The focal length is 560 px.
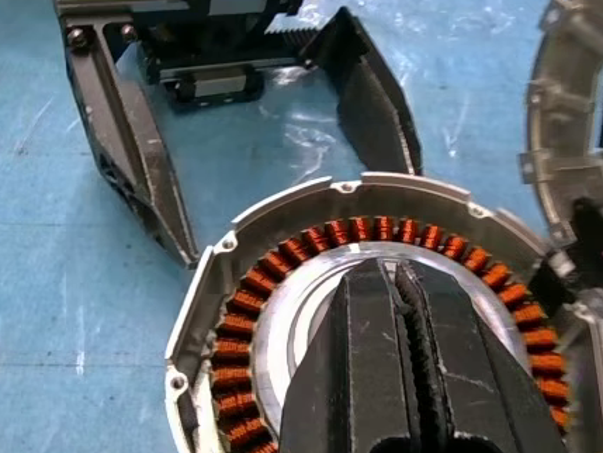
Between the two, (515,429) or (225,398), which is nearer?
(515,429)

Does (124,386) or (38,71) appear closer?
(124,386)

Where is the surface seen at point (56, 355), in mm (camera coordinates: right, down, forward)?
(-68, 36, 159)

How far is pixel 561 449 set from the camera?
59mm

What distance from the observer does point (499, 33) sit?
0.272 m

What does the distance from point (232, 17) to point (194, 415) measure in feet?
0.411

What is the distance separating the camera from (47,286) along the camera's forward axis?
0.172 metres

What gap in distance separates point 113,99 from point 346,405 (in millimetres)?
119

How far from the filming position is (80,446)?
0.471ft

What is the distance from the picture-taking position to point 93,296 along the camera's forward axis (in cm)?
17.0

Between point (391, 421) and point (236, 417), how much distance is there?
0.195 feet

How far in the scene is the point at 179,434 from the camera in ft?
0.375

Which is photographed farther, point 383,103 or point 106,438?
point 383,103

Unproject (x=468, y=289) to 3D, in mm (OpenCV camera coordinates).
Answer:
(37, 14, 121)

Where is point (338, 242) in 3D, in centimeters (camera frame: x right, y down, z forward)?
(0.9, 0.4, 12.9)

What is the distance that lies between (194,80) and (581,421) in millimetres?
161

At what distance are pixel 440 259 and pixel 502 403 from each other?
2.51 inches

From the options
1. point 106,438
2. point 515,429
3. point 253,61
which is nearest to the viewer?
point 515,429

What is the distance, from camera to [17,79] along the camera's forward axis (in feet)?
0.763

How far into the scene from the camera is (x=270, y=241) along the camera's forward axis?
0.443 feet

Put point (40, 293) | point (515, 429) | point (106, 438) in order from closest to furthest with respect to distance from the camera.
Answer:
point (515, 429), point (106, 438), point (40, 293)

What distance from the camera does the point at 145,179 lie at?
0.144m

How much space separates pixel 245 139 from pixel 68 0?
78 mm
